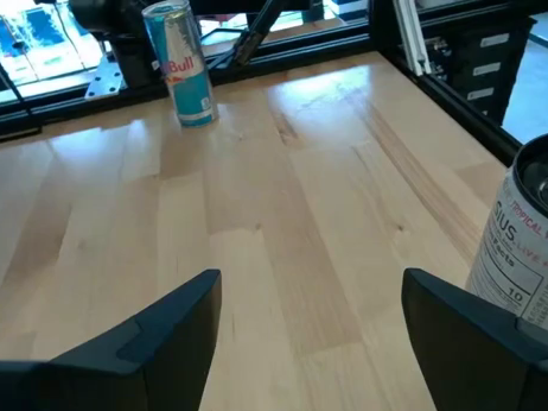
To reach the can located at [169, 17], the hand has to go left.
Ignoring sideways offset, the can located at [169, 17] is ahead of the fingertips along the gripper's axis by 34 centimeters.
In the wrist camera frame, the gripper points at the can located at [169, 17] by going up.
